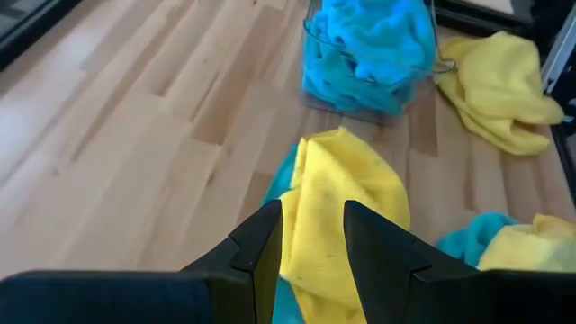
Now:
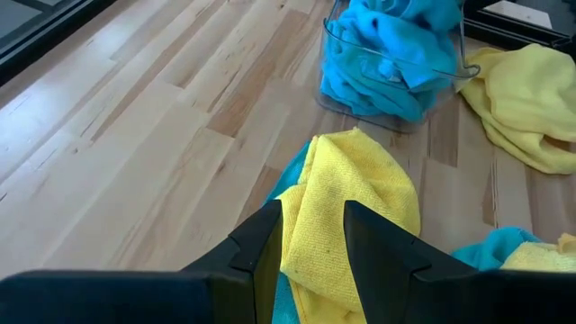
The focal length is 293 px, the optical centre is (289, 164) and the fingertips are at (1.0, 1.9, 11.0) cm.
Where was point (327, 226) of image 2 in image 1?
[324, 231]
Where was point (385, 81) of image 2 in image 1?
[366, 80]
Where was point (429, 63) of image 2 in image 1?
[406, 60]
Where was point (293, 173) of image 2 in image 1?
[285, 176]
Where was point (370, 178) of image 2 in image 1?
[360, 178]
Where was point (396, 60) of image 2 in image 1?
[374, 59]
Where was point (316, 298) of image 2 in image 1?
[319, 300]
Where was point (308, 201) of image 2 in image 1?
[303, 207]
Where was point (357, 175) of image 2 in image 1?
[348, 176]
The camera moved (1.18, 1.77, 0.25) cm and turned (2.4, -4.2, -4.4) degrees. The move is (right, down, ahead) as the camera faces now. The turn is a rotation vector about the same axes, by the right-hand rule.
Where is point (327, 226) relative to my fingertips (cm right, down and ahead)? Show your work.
Same point in image 1: (324, 231)
Lens distortion: small
With the camera's turn undone = (324, 231) rotated by (-2.4, 4.2, 4.4) degrees = (341, 248)
Shift in y = 248 - 226 = 22 px
Pixels from centre = 248 - 164 = 84 px
Depth = (focal length × move down - pixels from centre × move ahead) / shift = (293 × 1.77 - 84 × 0.25) / 22 = (518.61 - 21) / 22 = 497.61 / 22 = 22.6 cm
Right of the camera = (x - centre x) × depth / focal length = (327 - 289) × 22.6 / 293 = 2.9 cm
Down from the camera = (y - centre y) × depth / focal length = (226 - 164) × 22.6 / 293 = 4.8 cm
Offset = (right, down, depth) - fingertips = (2.9, 4.8, 22.6) - (1.0, 1.9, 11.0) = (1.9, 2.9, 11.6) cm
Between the fingers? no
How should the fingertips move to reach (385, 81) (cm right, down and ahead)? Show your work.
Same point in image 1: (366, 80)
Lens distortion: small
With the camera's turn undone = (366, 80) rotated by (-2.4, 4.2, 4.4) degrees = (394, 98)
Shift in y = 98 - 81 = 17 px
Pixels from centre = 98 - 164 = -66 px
Depth = (focal length × move down - pixels from centre × move ahead) / shift = (293 × 1.77 - (-66) × 0.25) / 17 = (518.61 - (-16.5)) / 17 = 535.11 / 17 = 31.5 cm
Right of the camera = (x - centre x) × depth / focal length = (385 - 289) × 31.5 / 293 = 10.3 cm
Down from the camera = (y - centre y) × depth / focal length = (81 - 164) × 31.5 / 293 = -8.9 cm
Offset = (right, down, depth) - fingertips = (10.3, -8.9, 31.5) - (1.0, 1.9, 11.0) = (9.3, -10.8, 20.5) cm
Between the fingers? no
